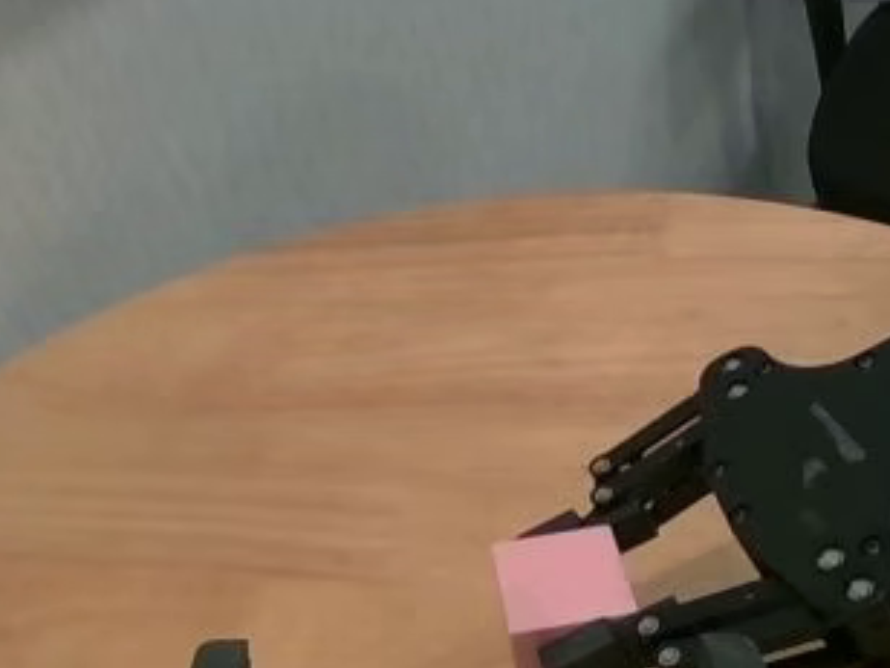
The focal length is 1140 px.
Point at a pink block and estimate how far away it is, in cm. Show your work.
Location: (562, 579)
Edges: (509, 630), (634, 606)
Apparent span = √((634 - 509)² + (630 - 606)²) = 127 px
Physical span ≈ 2.9 cm
Distance = focal length × physical span / apparent span = 1140 × 2.9 / 127 = 26.0 cm
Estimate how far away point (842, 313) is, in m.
0.416
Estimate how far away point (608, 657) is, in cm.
25.3
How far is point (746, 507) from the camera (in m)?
0.252
